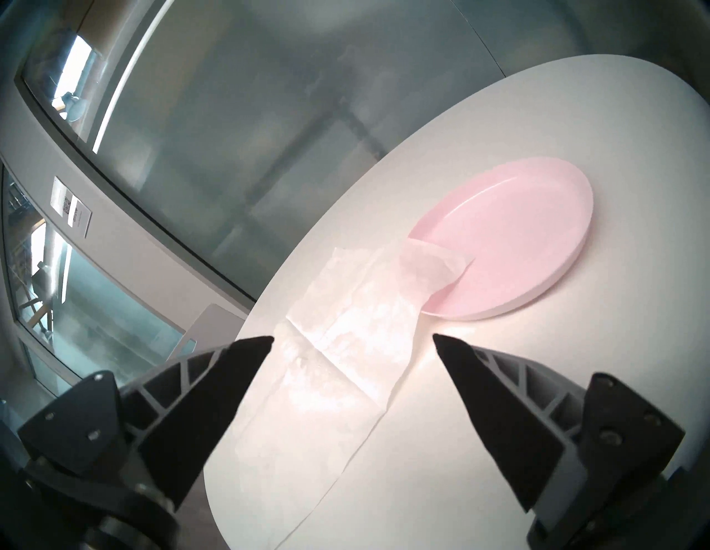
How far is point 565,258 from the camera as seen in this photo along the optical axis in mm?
159

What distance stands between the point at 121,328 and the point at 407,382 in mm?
2294

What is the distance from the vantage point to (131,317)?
159.9 centimetres

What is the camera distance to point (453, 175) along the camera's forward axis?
38.7 centimetres

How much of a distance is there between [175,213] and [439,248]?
121.5 centimetres

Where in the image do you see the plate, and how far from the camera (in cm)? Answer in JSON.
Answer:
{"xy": [518, 238], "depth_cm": 21.5}

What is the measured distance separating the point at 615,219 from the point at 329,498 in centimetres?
28.3

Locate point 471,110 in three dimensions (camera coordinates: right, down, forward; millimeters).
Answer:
(248, -329, 520)

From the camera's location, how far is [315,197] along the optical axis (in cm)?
100.2

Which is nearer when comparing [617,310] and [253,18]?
[617,310]

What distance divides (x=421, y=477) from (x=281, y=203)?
101.4cm

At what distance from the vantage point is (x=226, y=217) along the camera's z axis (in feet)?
3.585

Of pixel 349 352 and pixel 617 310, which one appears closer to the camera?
pixel 617 310

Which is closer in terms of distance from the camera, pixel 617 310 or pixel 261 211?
pixel 617 310

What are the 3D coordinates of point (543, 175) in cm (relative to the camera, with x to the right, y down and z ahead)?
(17.4, -8.5, 22.4)

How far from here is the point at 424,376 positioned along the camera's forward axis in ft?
0.640

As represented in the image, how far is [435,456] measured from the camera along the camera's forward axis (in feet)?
0.486

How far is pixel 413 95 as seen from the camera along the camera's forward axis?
76.2 centimetres

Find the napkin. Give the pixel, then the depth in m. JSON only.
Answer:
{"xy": [337, 346], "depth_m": 0.304}
